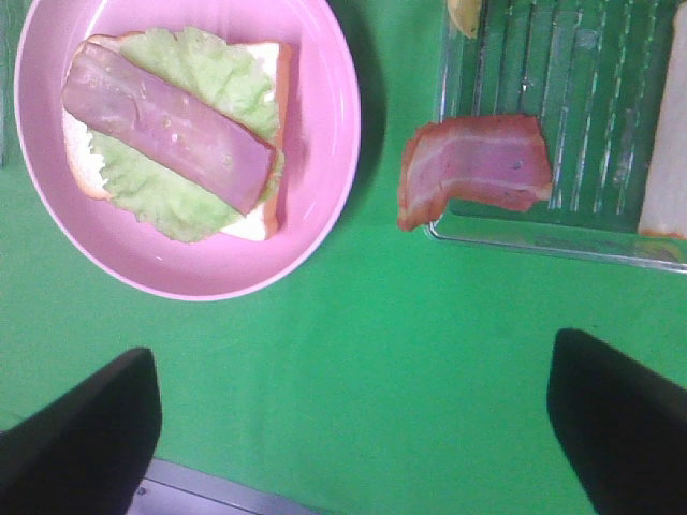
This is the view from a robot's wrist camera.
After rotating the image a quarter turn to the left, would the bread slice at column 259, row 224 sit below or above the bacon strip at column 487, row 160?
=> below
From the camera's view, which of right or left makes the statement 'the bread slice at column 259, row 224 lies to the ___ of the bacon strip at column 487, row 160' untrue?
=> right
